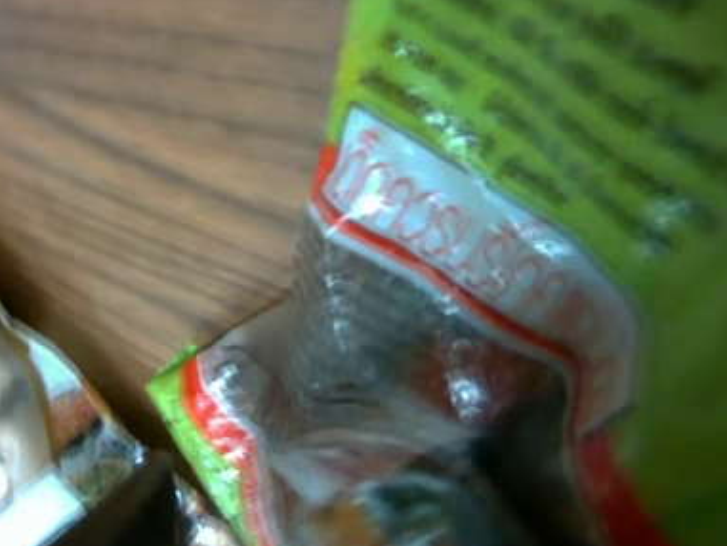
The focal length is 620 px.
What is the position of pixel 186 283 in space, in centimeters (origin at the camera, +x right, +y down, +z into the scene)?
(-3.8, 0.2, 13.0)

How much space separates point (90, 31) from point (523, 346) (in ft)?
0.32

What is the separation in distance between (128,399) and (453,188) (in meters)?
0.11

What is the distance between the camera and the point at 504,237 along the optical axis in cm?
8.1

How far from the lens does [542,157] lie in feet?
0.25

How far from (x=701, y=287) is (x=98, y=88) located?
10.9 cm

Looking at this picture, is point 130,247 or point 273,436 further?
point 130,247

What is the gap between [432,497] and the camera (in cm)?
9.5

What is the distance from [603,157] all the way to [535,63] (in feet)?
0.04

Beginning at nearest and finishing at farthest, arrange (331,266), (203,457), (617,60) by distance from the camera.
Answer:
(617,60) → (331,266) → (203,457)

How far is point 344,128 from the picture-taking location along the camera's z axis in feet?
0.28

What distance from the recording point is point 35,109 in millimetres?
128

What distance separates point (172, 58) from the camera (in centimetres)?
10.9

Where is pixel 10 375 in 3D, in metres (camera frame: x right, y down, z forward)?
(-0.086, 0.025, 0.145)

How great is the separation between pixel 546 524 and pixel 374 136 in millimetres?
52

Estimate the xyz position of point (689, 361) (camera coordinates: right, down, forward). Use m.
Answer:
(0.039, 0.011, 0.078)

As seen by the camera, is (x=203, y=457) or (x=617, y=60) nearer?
(x=617, y=60)

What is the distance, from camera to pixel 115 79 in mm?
116

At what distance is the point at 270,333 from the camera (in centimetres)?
11.2

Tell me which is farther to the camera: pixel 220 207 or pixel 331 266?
pixel 220 207

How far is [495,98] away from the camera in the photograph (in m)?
0.08

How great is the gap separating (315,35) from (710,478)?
0.08m

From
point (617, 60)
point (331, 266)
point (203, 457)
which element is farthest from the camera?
point (203, 457)
